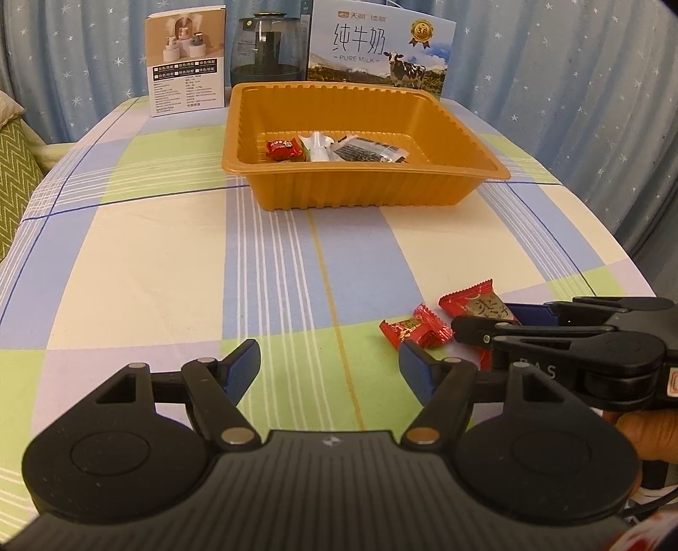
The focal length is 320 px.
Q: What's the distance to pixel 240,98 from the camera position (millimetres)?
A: 309
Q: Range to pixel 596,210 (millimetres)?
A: 848
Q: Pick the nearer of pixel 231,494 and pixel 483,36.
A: pixel 231,494
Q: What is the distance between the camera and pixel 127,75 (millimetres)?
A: 679
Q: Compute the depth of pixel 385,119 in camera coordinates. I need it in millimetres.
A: 406
